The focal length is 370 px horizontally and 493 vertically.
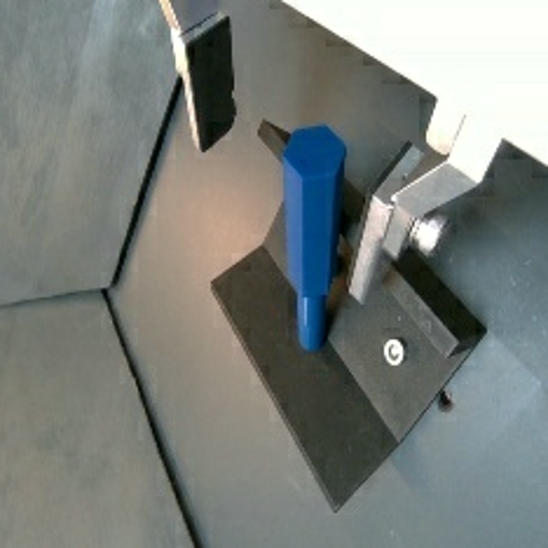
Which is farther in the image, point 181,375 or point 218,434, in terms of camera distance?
point 181,375

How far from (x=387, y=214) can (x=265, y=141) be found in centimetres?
9.9

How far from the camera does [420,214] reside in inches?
3.74

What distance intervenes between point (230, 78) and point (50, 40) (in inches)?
9.48

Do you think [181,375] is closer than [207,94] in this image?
No

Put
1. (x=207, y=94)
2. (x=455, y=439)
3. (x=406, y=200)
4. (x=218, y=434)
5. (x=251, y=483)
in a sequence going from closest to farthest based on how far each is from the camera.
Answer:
1. (x=406, y=200)
2. (x=207, y=94)
3. (x=455, y=439)
4. (x=251, y=483)
5. (x=218, y=434)

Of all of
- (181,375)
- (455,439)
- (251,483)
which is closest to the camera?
(455,439)

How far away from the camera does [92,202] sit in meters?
0.348

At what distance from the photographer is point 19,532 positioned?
29.4 centimetres

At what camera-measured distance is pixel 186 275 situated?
306 mm

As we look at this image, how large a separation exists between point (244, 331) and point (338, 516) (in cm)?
9.6

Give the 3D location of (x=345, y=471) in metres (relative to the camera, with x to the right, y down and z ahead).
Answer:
(0.034, 0.071, 0.174)

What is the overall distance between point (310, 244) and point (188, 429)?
20.6 centimetres

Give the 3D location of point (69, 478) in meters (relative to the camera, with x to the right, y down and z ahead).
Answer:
(-0.178, 0.134, 0.310)

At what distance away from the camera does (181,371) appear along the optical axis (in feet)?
1.008

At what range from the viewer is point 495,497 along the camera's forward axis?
16.1 cm

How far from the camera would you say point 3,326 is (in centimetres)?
38.6

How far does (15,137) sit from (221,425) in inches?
10.99

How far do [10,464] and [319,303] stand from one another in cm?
31.9

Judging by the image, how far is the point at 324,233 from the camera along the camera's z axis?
5.51 inches

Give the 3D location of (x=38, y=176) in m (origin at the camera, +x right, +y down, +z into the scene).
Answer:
(-0.228, -0.071, 0.344)

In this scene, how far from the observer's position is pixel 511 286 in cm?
15.8
